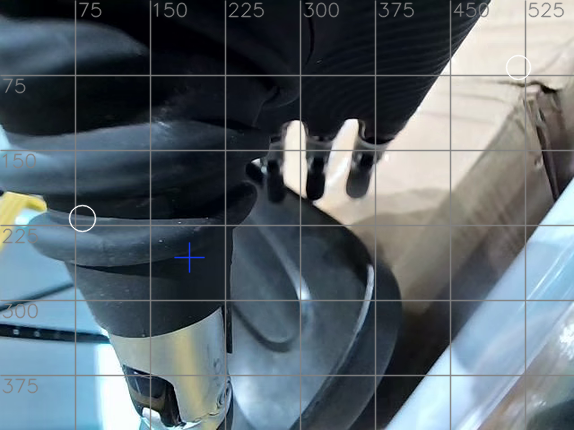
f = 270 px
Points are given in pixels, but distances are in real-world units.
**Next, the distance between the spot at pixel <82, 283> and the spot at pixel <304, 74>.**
About 7.5 cm.

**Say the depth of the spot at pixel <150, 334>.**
Roughly 7.3 cm.

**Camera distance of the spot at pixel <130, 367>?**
That's 7.9 cm.

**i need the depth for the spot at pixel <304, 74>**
About 6.8 cm from the camera.

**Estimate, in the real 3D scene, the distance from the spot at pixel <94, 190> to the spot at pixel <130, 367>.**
Best guess: 5.8 cm.

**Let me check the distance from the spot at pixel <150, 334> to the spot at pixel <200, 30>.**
Best guess: 7.1 cm.

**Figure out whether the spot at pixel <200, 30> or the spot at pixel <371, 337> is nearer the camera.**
It's the spot at pixel <200, 30>.

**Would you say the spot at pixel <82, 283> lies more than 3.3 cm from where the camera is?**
yes

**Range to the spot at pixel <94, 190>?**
4.8 cm, roughly.

